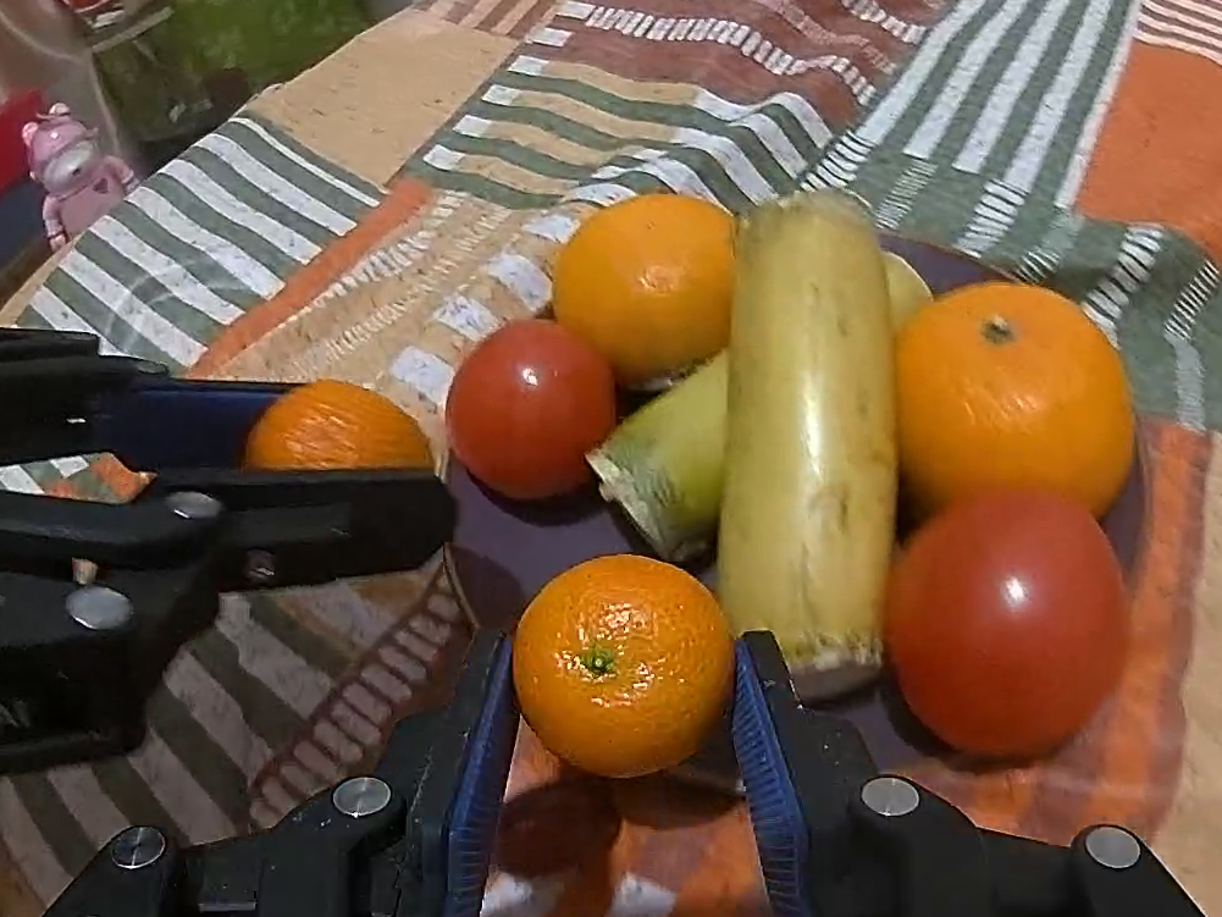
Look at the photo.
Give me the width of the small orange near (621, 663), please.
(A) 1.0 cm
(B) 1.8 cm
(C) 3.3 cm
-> C
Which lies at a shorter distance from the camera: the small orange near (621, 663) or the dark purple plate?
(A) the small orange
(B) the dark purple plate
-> A
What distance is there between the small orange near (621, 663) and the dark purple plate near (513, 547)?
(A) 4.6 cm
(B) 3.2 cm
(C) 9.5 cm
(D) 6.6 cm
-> C
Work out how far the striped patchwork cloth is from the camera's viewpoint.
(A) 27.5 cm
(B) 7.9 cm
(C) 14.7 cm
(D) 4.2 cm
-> A
